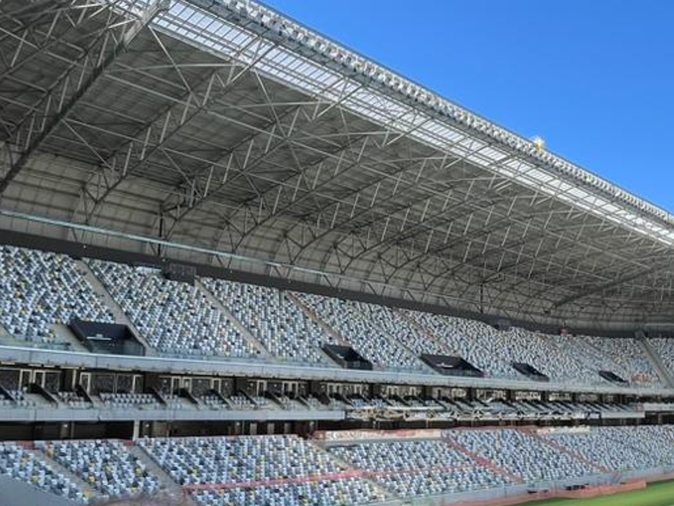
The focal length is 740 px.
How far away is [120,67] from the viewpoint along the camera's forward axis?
26819 millimetres

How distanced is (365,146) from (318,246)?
14.0 meters

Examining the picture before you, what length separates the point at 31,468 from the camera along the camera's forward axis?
26555 mm

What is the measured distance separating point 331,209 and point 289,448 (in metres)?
13.2

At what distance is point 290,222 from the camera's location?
139 feet

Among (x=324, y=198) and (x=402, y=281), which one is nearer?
(x=324, y=198)

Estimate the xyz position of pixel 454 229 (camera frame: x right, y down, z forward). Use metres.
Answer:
(7.03, -1.26, 42.84)

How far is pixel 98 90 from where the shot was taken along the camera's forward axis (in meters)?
28.6

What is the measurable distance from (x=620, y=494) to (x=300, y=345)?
17.9 metres

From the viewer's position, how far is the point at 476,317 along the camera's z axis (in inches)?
2096

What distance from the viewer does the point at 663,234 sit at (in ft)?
136

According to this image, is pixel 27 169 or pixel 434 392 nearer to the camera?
pixel 27 169

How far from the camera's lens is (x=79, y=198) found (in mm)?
36984

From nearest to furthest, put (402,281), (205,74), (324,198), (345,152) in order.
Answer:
(205,74)
(345,152)
(324,198)
(402,281)

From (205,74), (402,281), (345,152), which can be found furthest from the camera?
(402,281)

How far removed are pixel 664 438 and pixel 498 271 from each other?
55.7 feet

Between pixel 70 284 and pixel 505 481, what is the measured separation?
20.8 meters

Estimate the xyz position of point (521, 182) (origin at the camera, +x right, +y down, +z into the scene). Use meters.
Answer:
(8.76, -3.28, 34.01)

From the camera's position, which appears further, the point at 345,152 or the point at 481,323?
the point at 481,323

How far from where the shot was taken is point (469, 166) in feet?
108

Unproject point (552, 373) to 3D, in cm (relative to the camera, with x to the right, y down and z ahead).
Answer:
(1568, 880, 5120)

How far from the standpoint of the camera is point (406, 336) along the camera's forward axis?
151 ft

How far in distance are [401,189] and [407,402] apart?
13.5 metres
